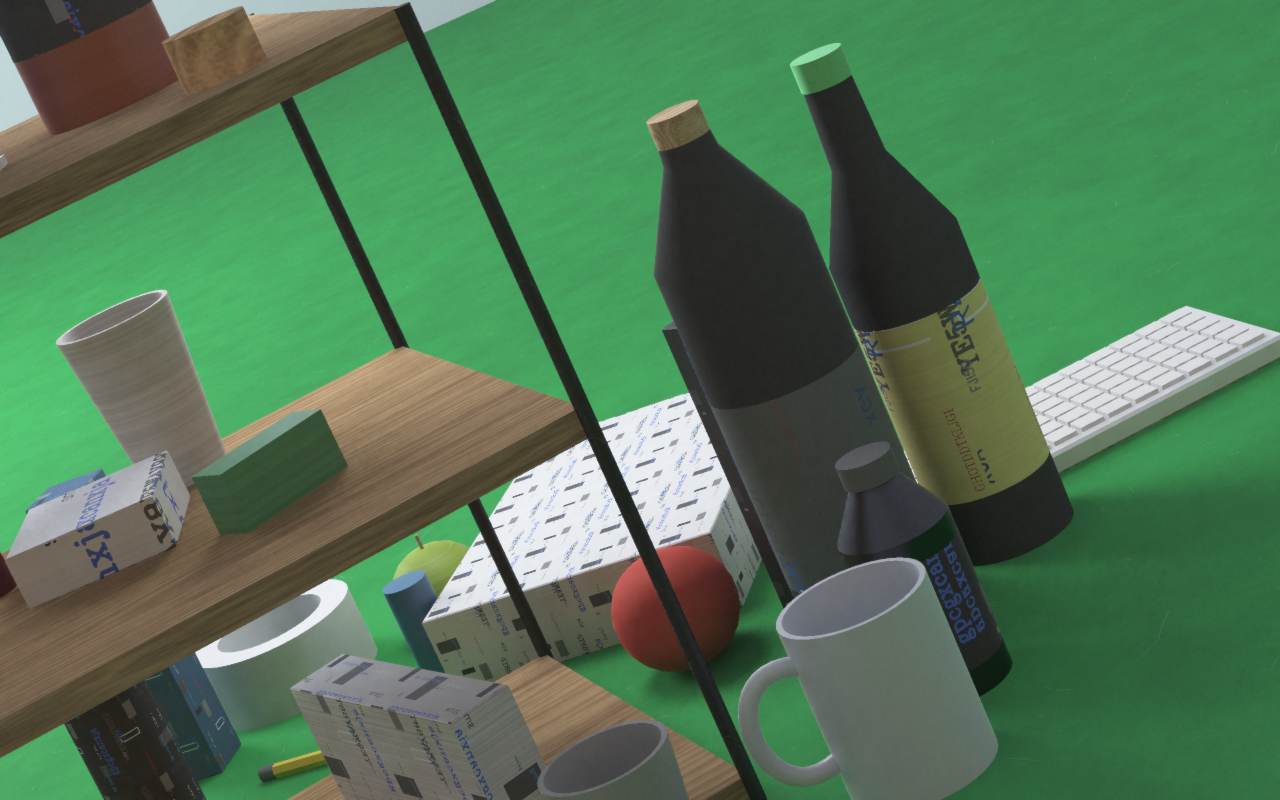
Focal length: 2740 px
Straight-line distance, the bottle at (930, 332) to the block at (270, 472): 0.38 m.
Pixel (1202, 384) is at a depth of 1.65 m.
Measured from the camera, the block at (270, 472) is 1.37 m away.
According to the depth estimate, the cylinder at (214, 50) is 1.27 m from the camera.
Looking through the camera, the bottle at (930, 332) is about 1.50 m away.
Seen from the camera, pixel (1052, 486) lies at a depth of 1.55 m.
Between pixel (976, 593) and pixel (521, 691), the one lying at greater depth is pixel (521, 691).
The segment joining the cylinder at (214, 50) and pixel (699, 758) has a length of 0.44 m.
